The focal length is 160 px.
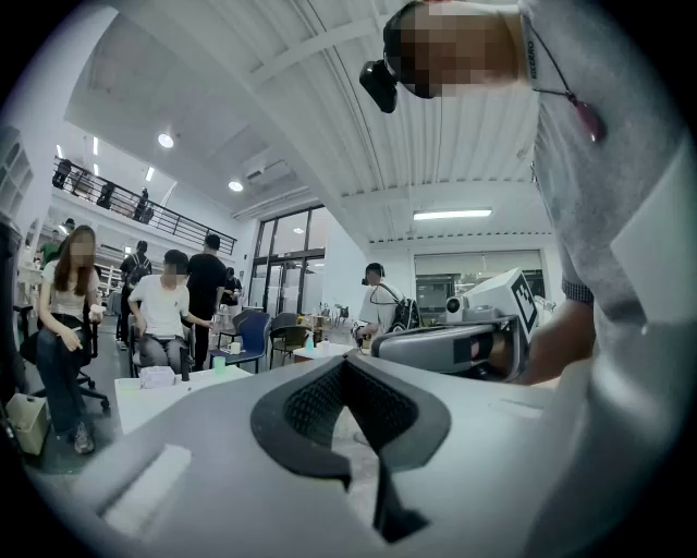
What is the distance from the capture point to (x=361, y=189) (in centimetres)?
222.0

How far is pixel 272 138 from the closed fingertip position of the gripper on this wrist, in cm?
185.9

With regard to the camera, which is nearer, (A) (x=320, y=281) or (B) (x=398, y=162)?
(B) (x=398, y=162)

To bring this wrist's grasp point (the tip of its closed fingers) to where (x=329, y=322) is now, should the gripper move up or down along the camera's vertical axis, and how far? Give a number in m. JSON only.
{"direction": "down", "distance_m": 0.937}

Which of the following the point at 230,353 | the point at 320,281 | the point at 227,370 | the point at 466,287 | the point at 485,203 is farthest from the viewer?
the point at 320,281

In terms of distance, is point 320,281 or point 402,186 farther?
point 320,281

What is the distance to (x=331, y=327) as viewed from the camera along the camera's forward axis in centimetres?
360.0

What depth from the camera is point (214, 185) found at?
15.858ft

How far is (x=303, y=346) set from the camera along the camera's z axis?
77.15 inches

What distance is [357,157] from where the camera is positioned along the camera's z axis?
1.668 m

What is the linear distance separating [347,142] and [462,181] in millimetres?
1616

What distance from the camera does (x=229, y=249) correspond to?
19.650 feet

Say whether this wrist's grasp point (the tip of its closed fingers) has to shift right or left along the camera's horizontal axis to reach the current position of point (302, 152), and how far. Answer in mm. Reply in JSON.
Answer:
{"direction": "left", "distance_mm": 444}

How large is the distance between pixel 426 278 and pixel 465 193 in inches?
89.73

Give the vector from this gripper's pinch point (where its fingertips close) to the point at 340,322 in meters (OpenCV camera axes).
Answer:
(-0.126, 0.920, 3.419)

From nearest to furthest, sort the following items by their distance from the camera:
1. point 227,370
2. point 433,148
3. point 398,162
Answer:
point 227,370 → point 433,148 → point 398,162

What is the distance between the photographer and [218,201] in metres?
5.238

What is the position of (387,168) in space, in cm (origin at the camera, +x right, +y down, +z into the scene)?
(51.4, -135.9, 179.2)

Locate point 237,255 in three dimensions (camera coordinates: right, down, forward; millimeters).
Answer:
(-4382, -903, 5980)

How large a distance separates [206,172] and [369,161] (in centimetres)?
645.8

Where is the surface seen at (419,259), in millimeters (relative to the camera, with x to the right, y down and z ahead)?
(1844, -444, 3876)

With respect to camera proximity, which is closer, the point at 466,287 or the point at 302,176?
the point at 302,176

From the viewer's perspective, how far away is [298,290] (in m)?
5.075

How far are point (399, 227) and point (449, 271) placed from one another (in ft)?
5.604

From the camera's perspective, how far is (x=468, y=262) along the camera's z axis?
3.476 metres

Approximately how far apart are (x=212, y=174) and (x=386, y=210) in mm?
6574

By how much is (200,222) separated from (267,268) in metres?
3.141
